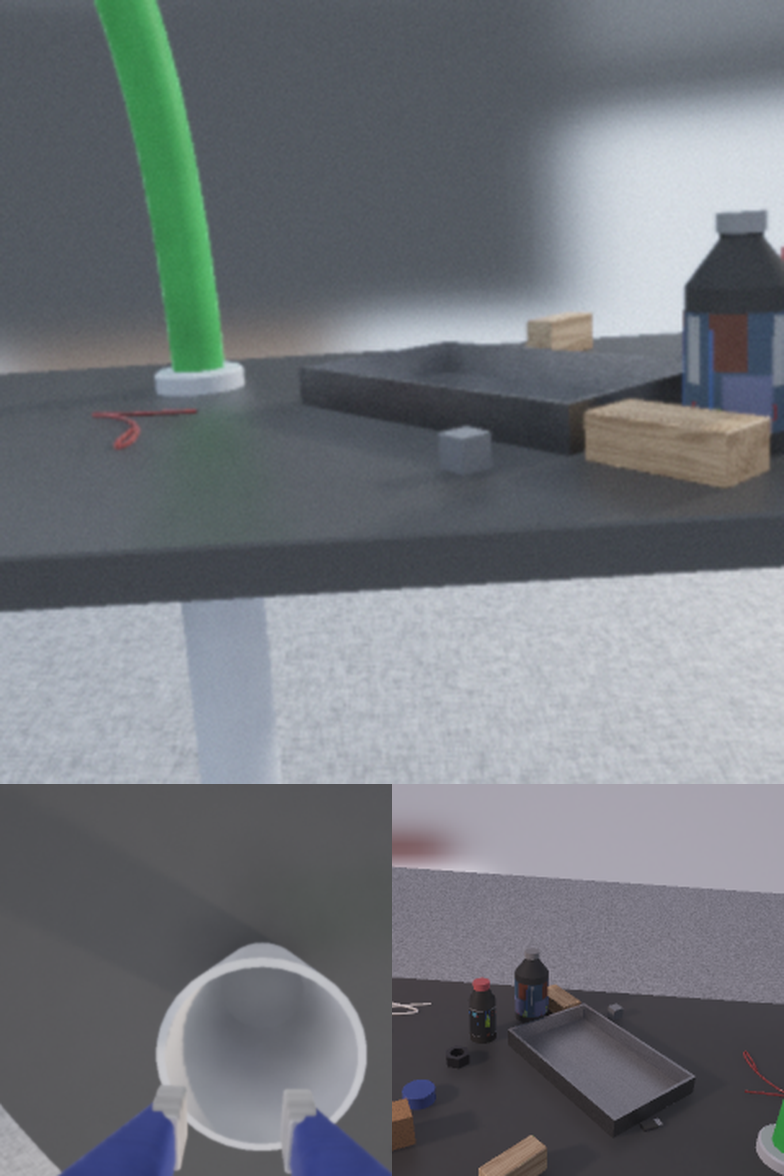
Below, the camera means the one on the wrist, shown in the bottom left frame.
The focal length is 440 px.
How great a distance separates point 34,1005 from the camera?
278mm

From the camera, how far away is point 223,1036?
8.96 inches

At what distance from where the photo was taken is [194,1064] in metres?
0.19

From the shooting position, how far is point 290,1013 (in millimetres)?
250

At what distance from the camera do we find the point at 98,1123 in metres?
0.29

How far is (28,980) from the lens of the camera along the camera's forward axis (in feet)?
0.90

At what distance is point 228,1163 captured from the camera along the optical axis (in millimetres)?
285

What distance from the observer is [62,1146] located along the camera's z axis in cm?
30.3

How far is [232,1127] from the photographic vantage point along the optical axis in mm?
168
